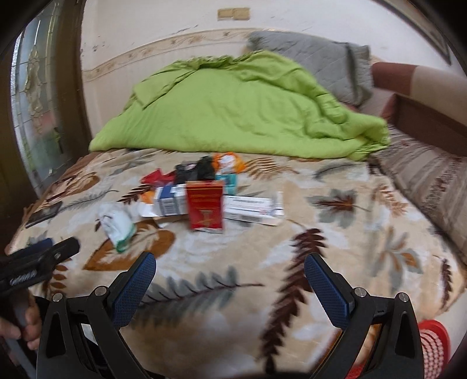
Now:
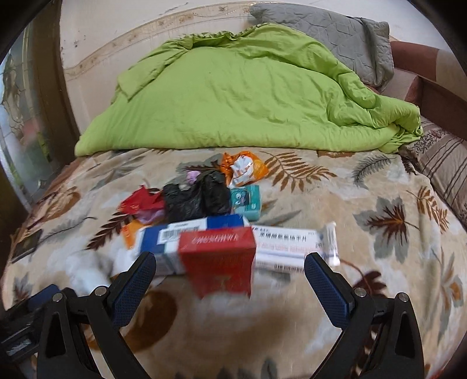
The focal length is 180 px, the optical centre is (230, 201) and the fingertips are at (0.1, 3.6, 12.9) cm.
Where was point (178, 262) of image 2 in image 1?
[181, 204]
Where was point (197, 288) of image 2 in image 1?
[190, 227]
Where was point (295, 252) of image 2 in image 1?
[255, 209]
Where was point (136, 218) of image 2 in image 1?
[154, 187]
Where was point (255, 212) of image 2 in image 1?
[232, 188]
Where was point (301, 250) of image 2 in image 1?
[259, 208]
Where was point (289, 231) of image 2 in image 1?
[253, 198]
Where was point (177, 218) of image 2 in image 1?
[182, 181]
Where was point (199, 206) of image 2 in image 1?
[196, 175]
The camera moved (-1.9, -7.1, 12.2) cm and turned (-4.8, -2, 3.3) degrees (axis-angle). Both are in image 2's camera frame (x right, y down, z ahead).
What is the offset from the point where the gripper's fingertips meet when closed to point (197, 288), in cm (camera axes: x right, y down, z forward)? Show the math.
Match in image 1: (190, 227)
Lens distortion: too large to triangulate
Depth ≈ 15.2 cm
Right of the camera ≈ -3.1 cm
Down from the camera ≈ 8.1 cm
Offset = (right, down, depth) - fingertips = (-3.1, 8.1, 15.2) - (0.1, 3.6, 12.9) = (-3.2, 4.5, 2.3) cm
Would closing now pinch that exact spot? no
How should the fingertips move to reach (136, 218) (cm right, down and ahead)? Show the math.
Match in image 1: (154, 187)
Lens distortion: noticeable, but triangulation still works here
Corrected for the turn = (154, 187) rotated by (4.8, 2, -3.3) degrees = (160, 176)
Shift in y = 176 - 218 = -42 px
Pixels from centre = 176 - 201 = -25 px
Depth = (focal length * move down - pixels from centre * move ahead) / shift = (180 * (-7.1) - (-25) * 12.2) / (-42) = (-1278 - (-305)) / (-42) = -973 / (-42) = 23.2 cm
Right of the camera ≈ -13.4 cm
Down from the camera ≈ 2.4 cm
Offset = (right, down, depth) - fingertips = (-13.4, 2.4, 23.2) - (0.1, 3.6, 12.9) = (-13.5, -1.2, 10.3) cm
Would closing now pinch that exact spot? no
